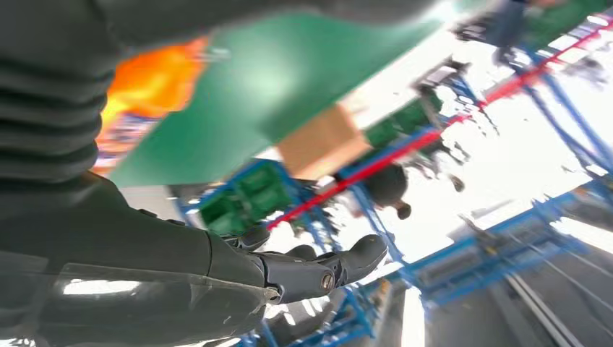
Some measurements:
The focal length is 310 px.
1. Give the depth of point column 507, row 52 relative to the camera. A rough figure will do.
37 in
